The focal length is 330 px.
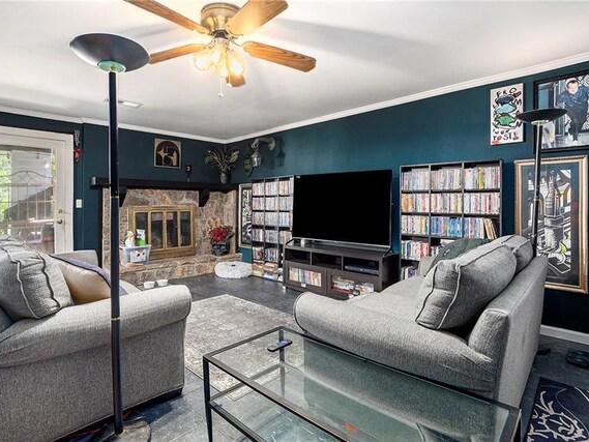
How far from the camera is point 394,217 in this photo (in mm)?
3893

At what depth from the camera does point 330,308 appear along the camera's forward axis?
1.54 metres

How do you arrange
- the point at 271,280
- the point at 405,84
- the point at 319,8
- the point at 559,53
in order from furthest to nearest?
the point at 271,280
the point at 405,84
the point at 559,53
the point at 319,8

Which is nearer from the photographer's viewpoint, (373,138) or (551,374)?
(551,374)

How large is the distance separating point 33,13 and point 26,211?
3.06m

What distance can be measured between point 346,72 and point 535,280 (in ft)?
7.47

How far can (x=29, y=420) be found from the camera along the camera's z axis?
1434mm

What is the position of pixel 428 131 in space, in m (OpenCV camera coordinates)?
(1.46, -0.97, 3.63)

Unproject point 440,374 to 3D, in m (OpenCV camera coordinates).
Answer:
(0.54, 0.57, 1.23)

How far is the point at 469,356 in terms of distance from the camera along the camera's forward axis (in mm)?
1158

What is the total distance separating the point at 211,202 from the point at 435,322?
204 inches

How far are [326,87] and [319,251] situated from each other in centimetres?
184

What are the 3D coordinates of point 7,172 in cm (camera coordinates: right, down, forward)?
(-359, -61, 413)

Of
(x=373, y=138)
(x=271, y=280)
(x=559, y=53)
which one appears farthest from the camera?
(x=271, y=280)

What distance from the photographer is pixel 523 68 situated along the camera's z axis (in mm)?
2963

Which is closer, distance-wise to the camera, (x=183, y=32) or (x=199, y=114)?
(x=183, y=32)

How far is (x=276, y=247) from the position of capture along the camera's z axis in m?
5.05

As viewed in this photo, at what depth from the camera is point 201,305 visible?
142 inches

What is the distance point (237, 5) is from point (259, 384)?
2.09 m

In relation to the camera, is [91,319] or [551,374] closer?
[91,319]

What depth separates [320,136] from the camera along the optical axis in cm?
466

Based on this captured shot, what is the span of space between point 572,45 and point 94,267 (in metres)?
3.68

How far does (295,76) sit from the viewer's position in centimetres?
312
